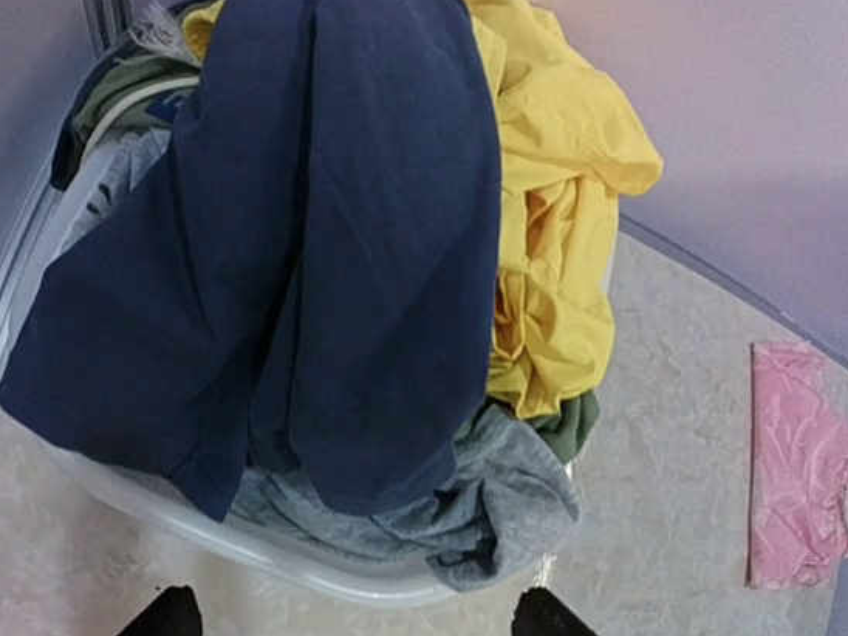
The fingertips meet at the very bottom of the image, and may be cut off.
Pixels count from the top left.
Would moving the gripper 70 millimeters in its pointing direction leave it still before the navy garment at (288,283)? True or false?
True.

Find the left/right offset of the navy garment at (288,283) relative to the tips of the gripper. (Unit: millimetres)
25 left

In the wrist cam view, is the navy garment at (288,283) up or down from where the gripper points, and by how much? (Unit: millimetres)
28 up

